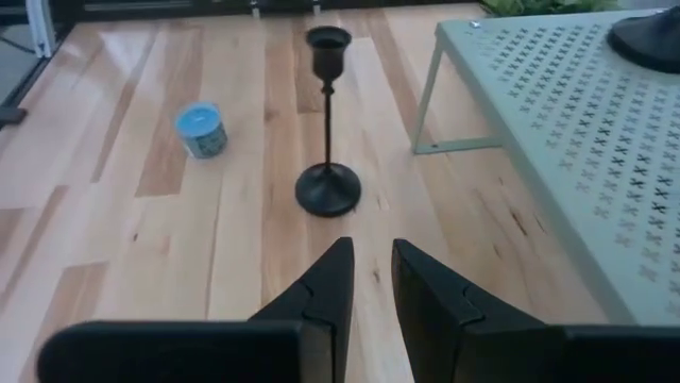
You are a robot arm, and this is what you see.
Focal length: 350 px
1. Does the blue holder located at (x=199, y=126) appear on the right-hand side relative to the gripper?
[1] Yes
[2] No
[2] No
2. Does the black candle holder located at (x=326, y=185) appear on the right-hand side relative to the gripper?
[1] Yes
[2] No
[2] No
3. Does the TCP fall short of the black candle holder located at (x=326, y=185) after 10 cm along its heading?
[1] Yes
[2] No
[1] Yes
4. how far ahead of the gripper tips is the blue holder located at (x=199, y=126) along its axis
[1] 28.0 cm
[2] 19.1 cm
[1] 28.0 cm
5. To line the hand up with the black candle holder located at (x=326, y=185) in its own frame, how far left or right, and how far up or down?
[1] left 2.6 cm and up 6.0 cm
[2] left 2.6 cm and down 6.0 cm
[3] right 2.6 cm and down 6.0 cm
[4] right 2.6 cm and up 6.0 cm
[2] left 2.6 cm and down 6.0 cm
